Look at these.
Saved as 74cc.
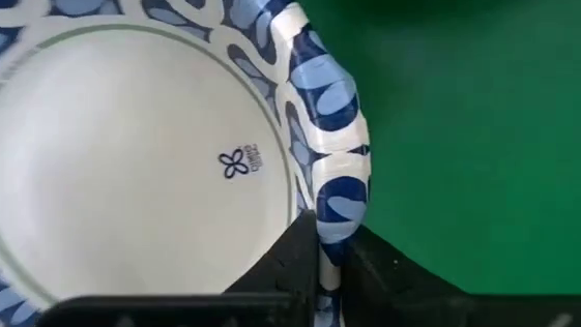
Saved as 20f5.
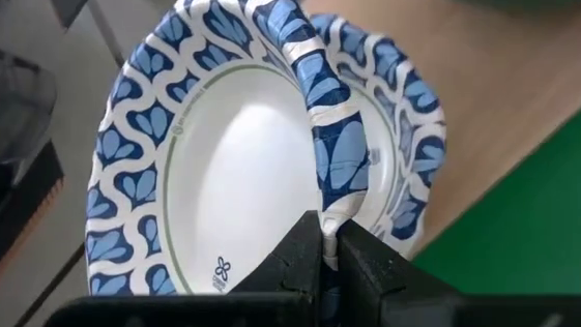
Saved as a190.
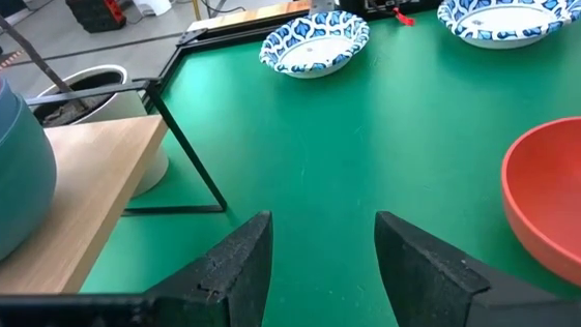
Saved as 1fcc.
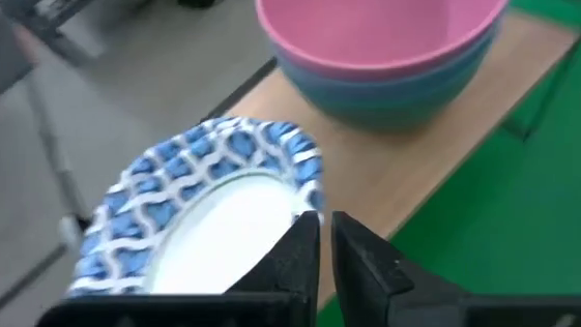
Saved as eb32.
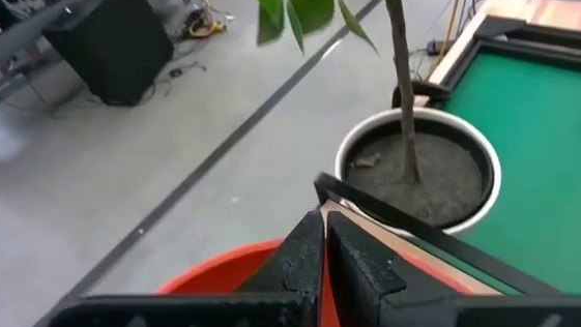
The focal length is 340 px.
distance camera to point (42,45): 228.8 centimeters.
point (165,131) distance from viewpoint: 194.1 centimeters.
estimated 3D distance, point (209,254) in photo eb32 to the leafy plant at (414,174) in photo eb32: 124.8 centimeters.
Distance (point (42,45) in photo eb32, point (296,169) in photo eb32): 204.1 centimeters.
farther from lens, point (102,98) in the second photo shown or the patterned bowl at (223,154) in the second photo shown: Point (102,98) in the second photo shown.
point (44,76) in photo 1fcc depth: 252.7 centimeters.
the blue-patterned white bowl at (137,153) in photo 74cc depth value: 14.2 centimeters.
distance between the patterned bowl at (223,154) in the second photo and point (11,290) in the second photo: 297.8 centimeters.
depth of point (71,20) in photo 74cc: 12.6 centimeters.
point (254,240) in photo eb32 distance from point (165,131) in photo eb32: 94.4 centimeters.
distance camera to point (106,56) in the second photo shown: 233.6 centimeters.
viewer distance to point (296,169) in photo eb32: 156.0 centimeters.
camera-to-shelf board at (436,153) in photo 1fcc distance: 24.8 centimeters.
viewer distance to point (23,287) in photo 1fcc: 163.1 centimeters.
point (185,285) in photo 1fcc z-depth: 24.3 centimeters.
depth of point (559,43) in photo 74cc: 12.9 centimeters.
